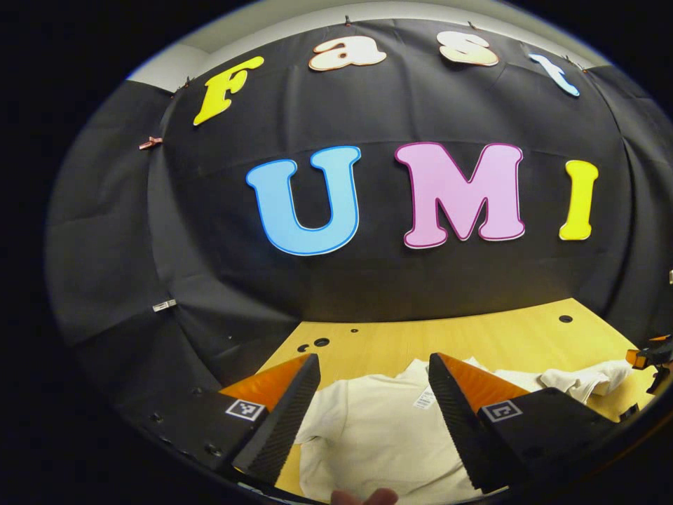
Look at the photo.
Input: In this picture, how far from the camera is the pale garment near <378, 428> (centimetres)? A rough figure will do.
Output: Estimated at 30 cm.
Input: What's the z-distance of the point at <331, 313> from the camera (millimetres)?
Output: That's 737 mm.
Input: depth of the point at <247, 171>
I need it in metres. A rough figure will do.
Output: Around 0.59 m.
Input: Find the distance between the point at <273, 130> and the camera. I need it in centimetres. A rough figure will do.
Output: 53 cm or so.
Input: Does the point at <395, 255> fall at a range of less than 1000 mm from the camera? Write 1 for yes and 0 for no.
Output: 1
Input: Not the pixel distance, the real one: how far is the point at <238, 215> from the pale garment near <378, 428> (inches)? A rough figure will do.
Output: My estimate is 28 in.
